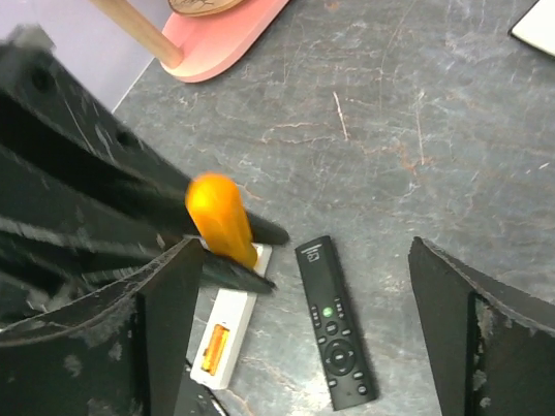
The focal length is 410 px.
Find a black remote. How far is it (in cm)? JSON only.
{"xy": [350, 383], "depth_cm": 33.4}
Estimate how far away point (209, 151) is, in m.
0.521
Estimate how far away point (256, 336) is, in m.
0.402
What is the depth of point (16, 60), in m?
0.127
